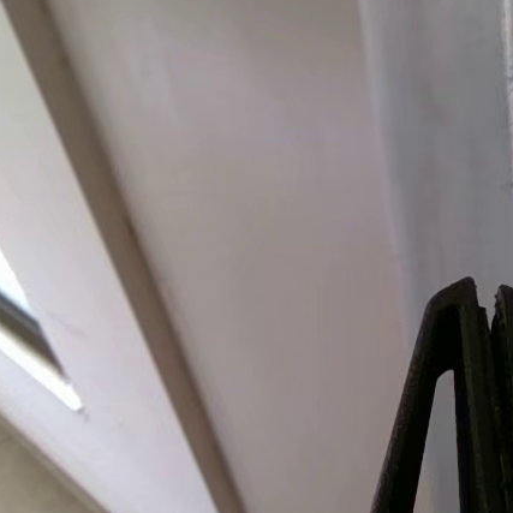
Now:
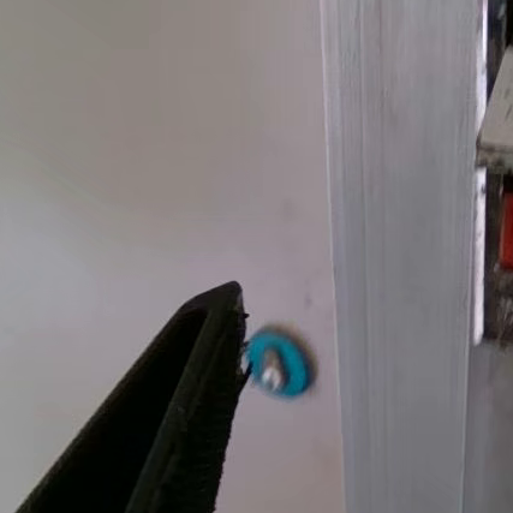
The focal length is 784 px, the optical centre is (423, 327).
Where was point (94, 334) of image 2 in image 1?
[287, 207]
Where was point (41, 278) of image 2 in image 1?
[242, 151]
